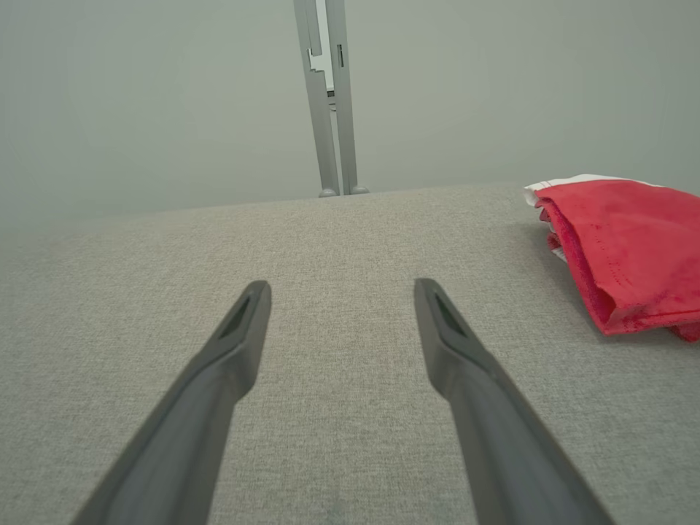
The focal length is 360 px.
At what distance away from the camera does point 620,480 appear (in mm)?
169

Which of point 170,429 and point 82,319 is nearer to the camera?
point 170,429

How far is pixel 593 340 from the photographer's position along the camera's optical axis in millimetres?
231

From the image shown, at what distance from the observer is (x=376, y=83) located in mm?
654

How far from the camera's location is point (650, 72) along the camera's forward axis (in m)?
0.640

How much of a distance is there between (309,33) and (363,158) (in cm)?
24.4

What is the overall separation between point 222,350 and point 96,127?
827 millimetres

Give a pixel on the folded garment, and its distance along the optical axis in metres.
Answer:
[658,247], 0.236 metres

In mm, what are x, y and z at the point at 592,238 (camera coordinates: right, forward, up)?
(161, 246, 16)

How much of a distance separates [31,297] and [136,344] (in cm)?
15.6

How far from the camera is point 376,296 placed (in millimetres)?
275

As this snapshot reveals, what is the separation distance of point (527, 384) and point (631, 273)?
9.9cm

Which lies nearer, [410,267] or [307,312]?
[307,312]

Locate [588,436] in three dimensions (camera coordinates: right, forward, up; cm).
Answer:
(12.1, 18.5, -8.8)

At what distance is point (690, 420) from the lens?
187 mm

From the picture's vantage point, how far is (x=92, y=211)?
79.0 centimetres

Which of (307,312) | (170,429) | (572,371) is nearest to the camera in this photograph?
(170,429)

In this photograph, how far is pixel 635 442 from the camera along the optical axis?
0.595ft
